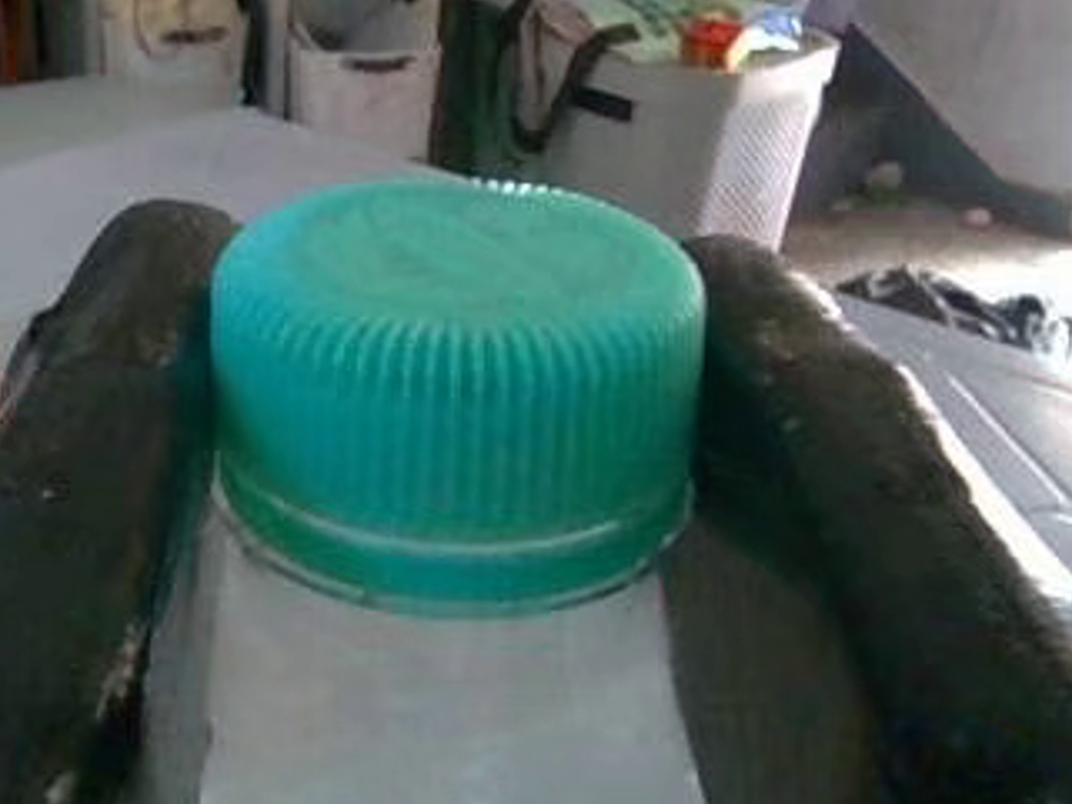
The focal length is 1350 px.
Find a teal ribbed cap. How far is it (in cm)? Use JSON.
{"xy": [459, 361], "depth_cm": 7.3}
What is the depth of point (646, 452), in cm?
7.8
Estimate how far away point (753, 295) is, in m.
0.086
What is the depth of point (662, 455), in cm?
7.9
